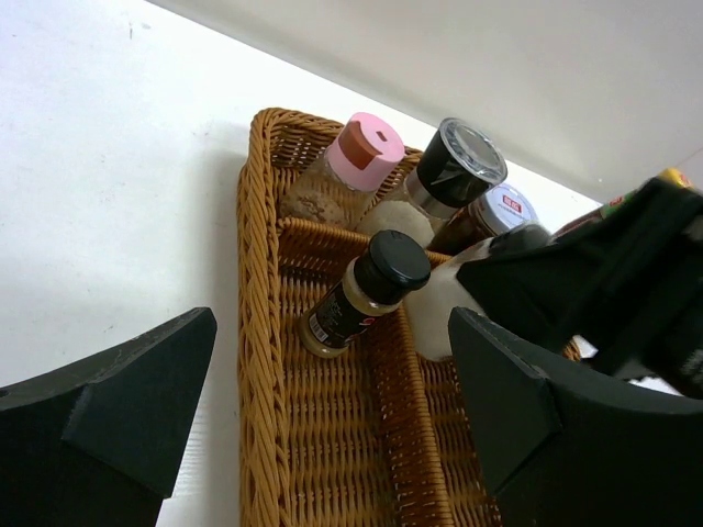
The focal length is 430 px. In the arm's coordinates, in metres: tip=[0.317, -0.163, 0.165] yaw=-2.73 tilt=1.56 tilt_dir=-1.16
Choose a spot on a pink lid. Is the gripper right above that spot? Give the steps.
Pink lid: pixel (367, 148)
Where the gripper would land: (209, 437)
Offset right in the image ≈ 0.039 m
Offset up in the image ≈ 0.163 m
Image right, in the arm's axes = (cos(yaw), sin(yaw)) = (cos(-2.73), sin(-2.73)) = (-0.916, -0.400)
Image up, in the arm's axes = (-sin(yaw), cos(yaw)) = (0.400, -0.916)
Move = offset right · image right + offset up · image up = 0.039 · (-0.916, -0.400) + 0.163 · (0.400, -0.916) = (0.029, -0.165) m
Goal = tip + move = (0.317, -0.163) + (0.029, -0.165) = (0.346, -0.328) m
Length of the move = √(0.029² + (-0.165)²) = 0.168 m
Lined up (within 0.02 m)? 0.168 ≥ 0.02, so no
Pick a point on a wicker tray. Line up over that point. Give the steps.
Wicker tray: pixel (357, 438)
Where the gripper would land: (209, 437)
Offset right in the image ≈ 0.096 m
Offset up in the image ≈ 0.012 m
Image right, in the arm's axes = (cos(yaw), sin(yaw)) = (cos(-2.73), sin(-2.73)) = (-0.916, -0.400)
Image up, in the arm's axes = (-sin(yaw), cos(yaw)) = (0.400, -0.916)
Move = offset right · image right + offset up · image up = 0.096 · (-0.916, -0.400) + 0.012 · (0.400, -0.916) = (-0.083, -0.049) m
Goal = tip + move = (0.317, -0.163) + (-0.083, -0.049) = (0.234, -0.212) m
Length of the move = √((-0.083)² + (-0.049)²) = 0.096 m
Lined up before moving (within 0.02 m)? 0.096 ≥ 0.02, so no
